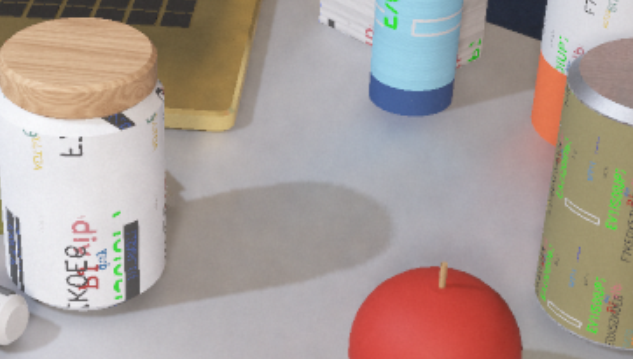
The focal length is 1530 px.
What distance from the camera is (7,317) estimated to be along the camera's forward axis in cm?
60.7

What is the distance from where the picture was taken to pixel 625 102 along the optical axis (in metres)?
0.588

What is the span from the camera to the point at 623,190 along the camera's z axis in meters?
0.596

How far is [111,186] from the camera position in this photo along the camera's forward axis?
607mm

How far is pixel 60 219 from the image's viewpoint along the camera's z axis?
0.611 meters

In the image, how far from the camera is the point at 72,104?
0.586 meters

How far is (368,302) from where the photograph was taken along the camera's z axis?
0.576 metres

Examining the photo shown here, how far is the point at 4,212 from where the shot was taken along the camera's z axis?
63.3 centimetres

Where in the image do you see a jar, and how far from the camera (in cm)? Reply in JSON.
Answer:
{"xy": [81, 161], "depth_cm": 59.7}
